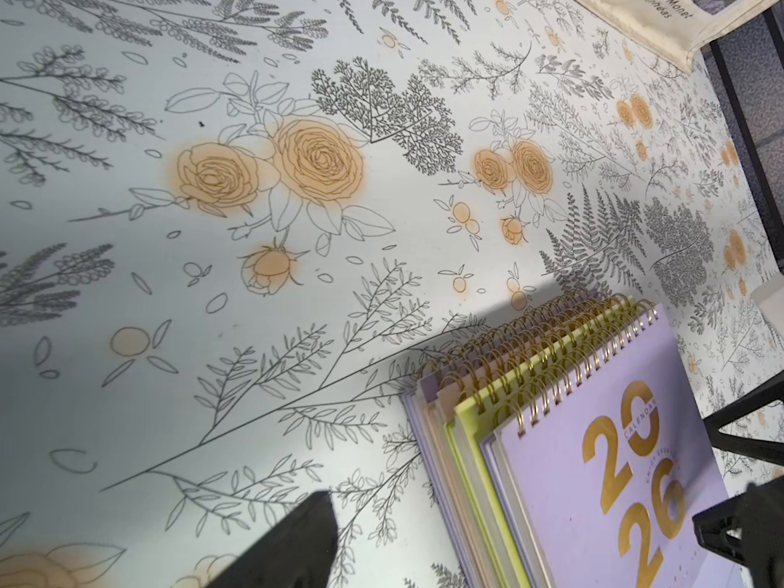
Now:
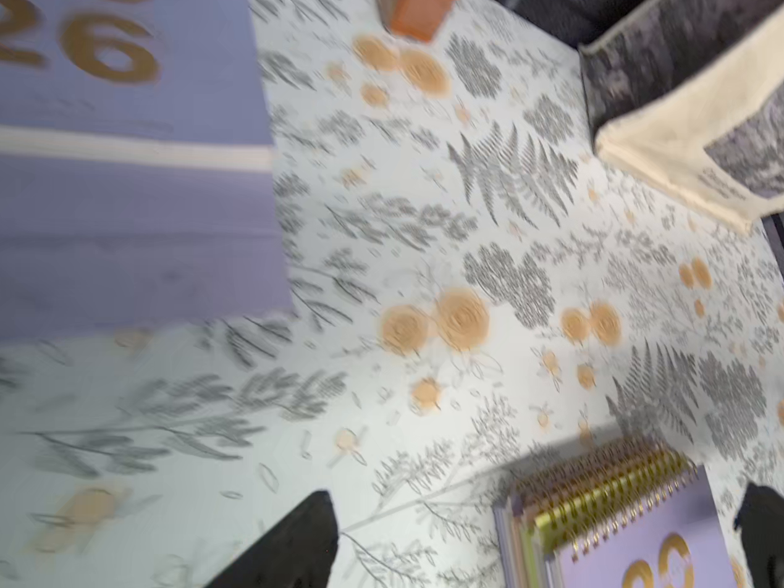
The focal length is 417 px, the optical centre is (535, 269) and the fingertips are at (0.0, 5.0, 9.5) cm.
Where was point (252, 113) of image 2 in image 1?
out of view
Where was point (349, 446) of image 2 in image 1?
[141, 351]
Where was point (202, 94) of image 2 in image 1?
out of view
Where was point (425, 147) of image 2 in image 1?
out of view
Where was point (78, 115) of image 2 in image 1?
out of view
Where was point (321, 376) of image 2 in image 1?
[58, 253]
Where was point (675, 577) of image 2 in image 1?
[640, 424]
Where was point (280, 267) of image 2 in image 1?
out of view
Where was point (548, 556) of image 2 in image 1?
[485, 438]
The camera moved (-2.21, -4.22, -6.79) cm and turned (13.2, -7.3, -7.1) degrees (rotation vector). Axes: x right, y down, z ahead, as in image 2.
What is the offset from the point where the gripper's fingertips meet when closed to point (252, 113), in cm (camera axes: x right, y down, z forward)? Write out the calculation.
Same point in image 1: out of view, so can't triangulate
Depth ≈ 22.4 cm
Right of the camera ≈ -15.2 cm
Down from the camera ≈ -7.9 cm
Offset = (right, down, depth) - fingertips = (-15.2, -7.9, 22.4) - (0.0, 5.0, 9.5) = (-15.2, -12.9, 12.9) cm
If I closed now, would that point be between the fingertips? no
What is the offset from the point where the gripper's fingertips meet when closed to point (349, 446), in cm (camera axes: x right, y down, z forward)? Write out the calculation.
Same point in image 1: (141, 351)
Lens distortion: small
Corrected for the turn = (141, 351) rotated by (-13.2, 7.3, 7.1) degrees = (201, 397)
Parallax in x = 201 - 349 = -148 px
Pixels from centre = 201 - 535 = -334 px
Depth = (focal length · move right - pixels from centre · move ahead) / parallax = (417 · (-2.21) - (-334) · (-6.79)) / (-148) = (-921.57 - 2267.86) / (-148) = -3189.43 / (-148) = 21.6 cm
Right of the camera ≈ -9.6 cm
Down from the camera ≈ 8.6 cm
Offset = (right, down, depth) - fingertips = (-9.6, 8.6, 21.6) - (0.0, 5.0, 9.5) = (-9.6, 3.6, 12.1) cm
If I closed now, would that point be between the fingertips? no
